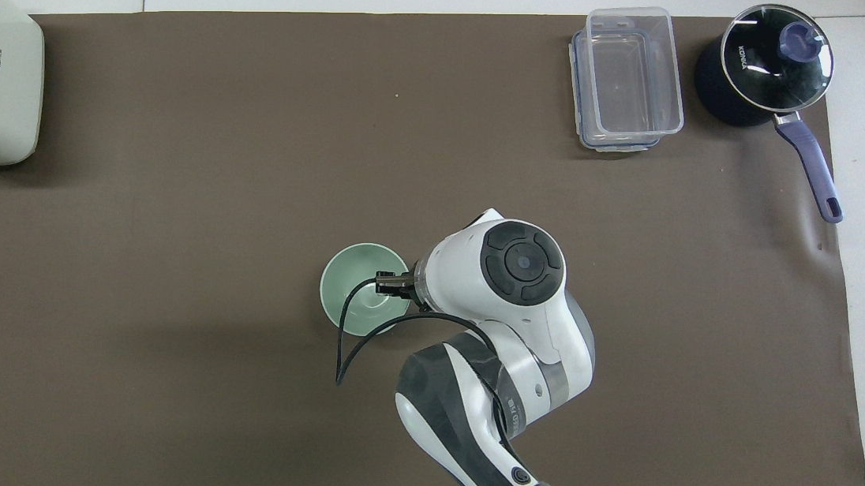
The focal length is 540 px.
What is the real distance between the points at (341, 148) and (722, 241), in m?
0.62
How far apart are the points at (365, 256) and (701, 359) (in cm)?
54.5
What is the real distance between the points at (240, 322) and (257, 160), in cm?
26.1
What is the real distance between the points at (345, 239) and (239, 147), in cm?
23.0
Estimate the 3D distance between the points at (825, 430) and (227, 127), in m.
1.04
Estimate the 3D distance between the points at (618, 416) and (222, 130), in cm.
76.5
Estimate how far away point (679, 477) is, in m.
0.82
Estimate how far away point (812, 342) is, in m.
0.84
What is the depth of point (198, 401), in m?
0.83
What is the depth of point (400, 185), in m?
0.88
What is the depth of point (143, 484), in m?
0.81
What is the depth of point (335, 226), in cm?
86.5
